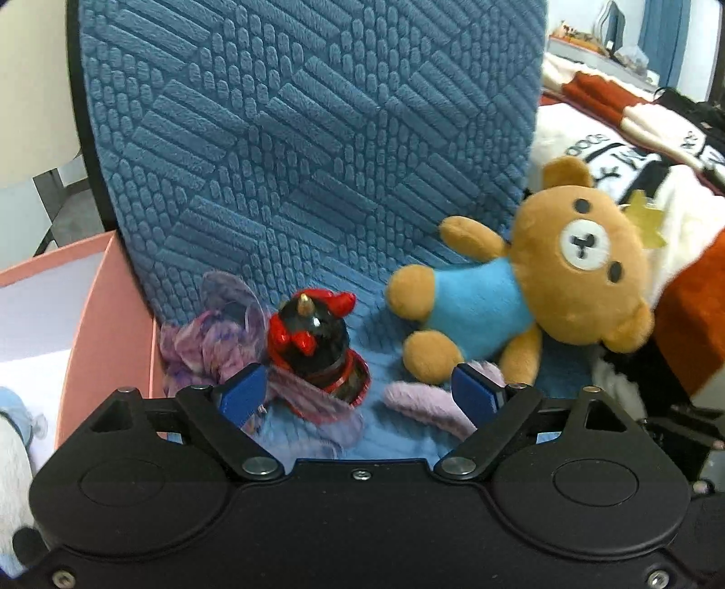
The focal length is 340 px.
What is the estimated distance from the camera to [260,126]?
0.20 metres

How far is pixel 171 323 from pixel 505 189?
1.049 feet

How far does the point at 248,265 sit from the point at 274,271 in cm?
2.3

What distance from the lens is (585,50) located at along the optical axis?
1.30 metres

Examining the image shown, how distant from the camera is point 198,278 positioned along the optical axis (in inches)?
9.96

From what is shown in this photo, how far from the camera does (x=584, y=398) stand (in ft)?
0.26

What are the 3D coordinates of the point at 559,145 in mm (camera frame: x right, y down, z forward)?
(204, -143, 283)

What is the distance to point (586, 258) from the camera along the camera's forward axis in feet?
0.61

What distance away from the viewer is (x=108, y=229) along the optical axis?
215mm

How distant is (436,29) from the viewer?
0.19 metres

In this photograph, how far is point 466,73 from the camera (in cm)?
21.5

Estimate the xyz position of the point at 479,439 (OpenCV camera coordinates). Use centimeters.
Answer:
(2.7, 3.6, 6.9)

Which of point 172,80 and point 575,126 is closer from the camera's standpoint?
point 172,80

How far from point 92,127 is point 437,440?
0.33m

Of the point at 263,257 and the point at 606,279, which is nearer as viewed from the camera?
the point at 606,279

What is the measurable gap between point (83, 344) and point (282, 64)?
209mm

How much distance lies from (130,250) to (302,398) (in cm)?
17.1

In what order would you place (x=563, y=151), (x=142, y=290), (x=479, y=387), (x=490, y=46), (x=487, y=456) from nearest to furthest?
(x=487, y=456) < (x=479, y=387) < (x=490, y=46) < (x=142, y=290) < (x=563, y=151)

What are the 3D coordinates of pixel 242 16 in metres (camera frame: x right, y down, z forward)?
(-0.074, -0.168, 0.152)

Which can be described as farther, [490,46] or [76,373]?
[490,46]

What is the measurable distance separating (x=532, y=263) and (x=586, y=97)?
30.4 cm

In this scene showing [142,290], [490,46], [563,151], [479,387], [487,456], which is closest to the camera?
[487,456]

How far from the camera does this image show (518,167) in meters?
0.28
